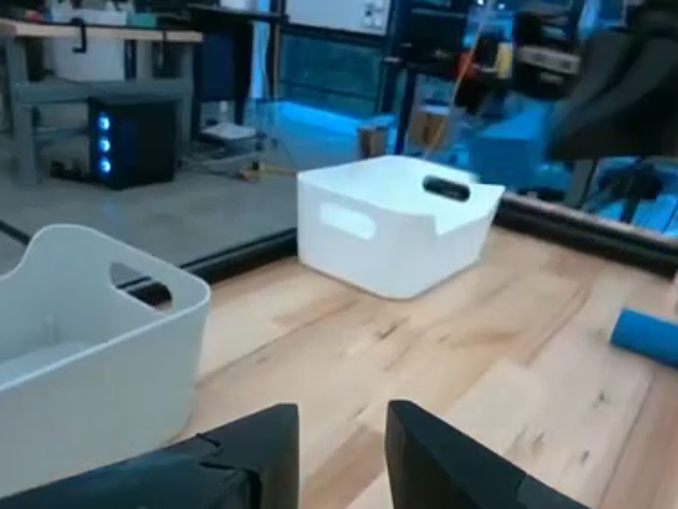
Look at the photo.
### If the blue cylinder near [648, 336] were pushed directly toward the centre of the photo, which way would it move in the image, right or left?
left

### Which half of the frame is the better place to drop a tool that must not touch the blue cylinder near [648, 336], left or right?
left

